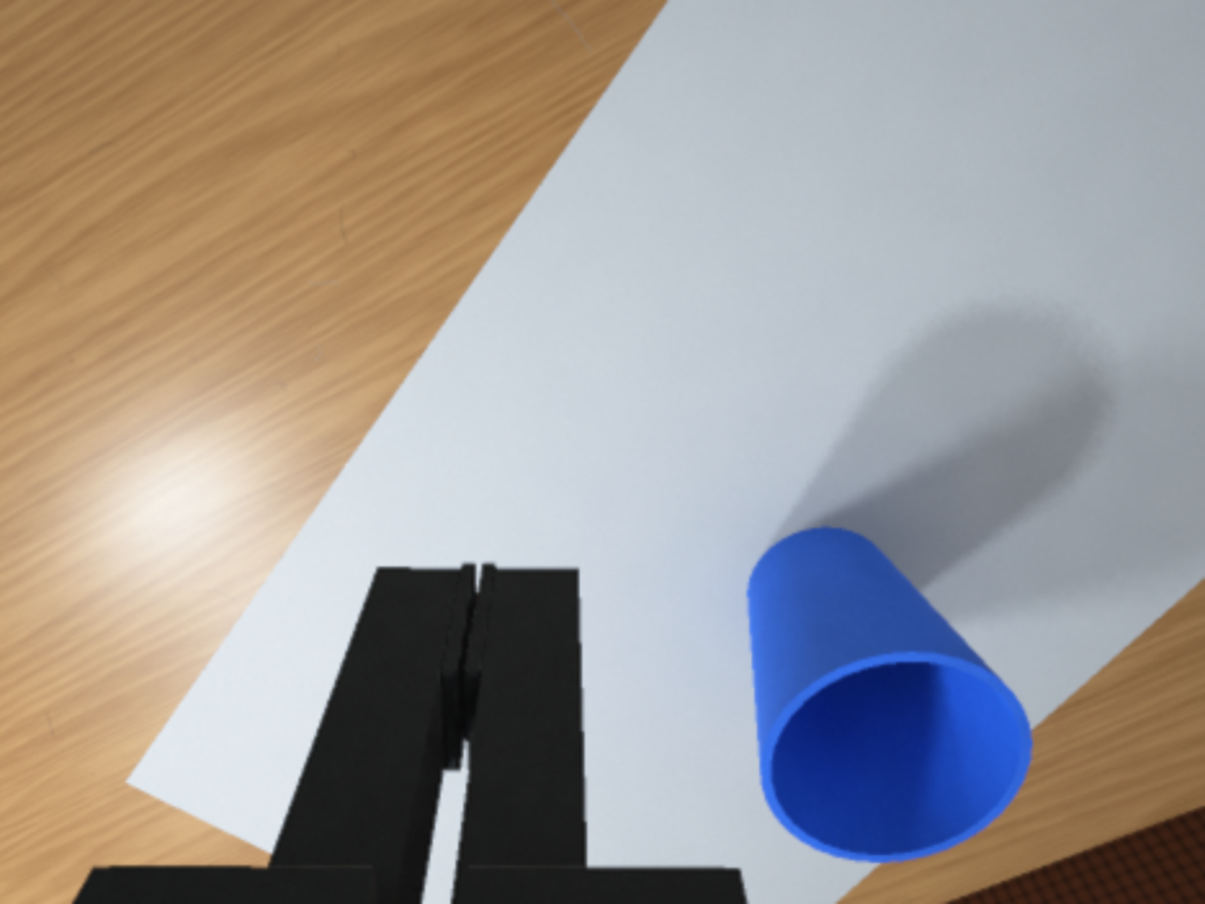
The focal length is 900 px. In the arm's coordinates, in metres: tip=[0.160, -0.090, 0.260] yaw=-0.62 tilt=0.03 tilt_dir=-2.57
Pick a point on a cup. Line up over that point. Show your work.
Cup: pixel (881, 725)
Going straight down, the gripper lands at: (535, 264)
Offset right in the image ≈ 0.117 m
Offset up in the image ≈ -0.144 m
Image right, in the arm's axes = (cos(yaw), sin(yaw)) = (cos(-0.62), sin(-0.62)) = (0.814, -0.581)
Image up, in the arm's axes = (-sin(yaw), cos(yaw)) = (0.581, 0.814)
Move = offset right × image right + offset up × image up = 0.117 × (0.814, -0.581) + (-0.144) × (0.581, 0.814) = (0.012, -0.185) m
New position = tip + move = (0.160, -0.090) + (0.012, -0.185) = (0.172, -0.275) m
Distance to move = √(0.012² + (-0.185)²) = 0.185 m
Already lined up (within 0.02 m)? 0.185 ≥ 0.02, so no
